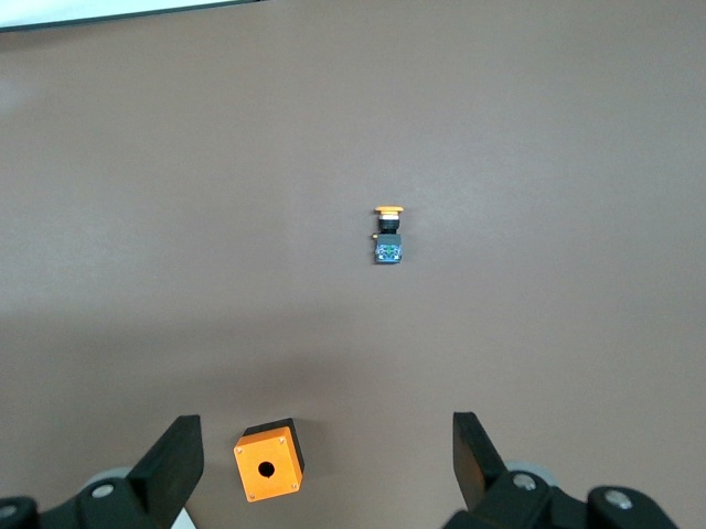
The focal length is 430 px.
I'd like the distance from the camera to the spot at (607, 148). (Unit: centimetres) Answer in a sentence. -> Relative to the camera, the spot at (607, 148) sits at a depth of 59.9 centimetres.
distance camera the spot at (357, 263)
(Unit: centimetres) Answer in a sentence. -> The camera is separated from the spot at (357, 263) by 61.3 centimetres.
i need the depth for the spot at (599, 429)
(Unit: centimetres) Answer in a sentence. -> The spot at (599, 429) is at a depth of 61.8 centimetres.
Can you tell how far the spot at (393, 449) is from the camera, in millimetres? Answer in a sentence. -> Looking through the camera, the spot at (393, 449) is about 625 millimetres away.
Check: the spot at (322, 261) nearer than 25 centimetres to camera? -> No.
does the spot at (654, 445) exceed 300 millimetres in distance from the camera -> Yes.
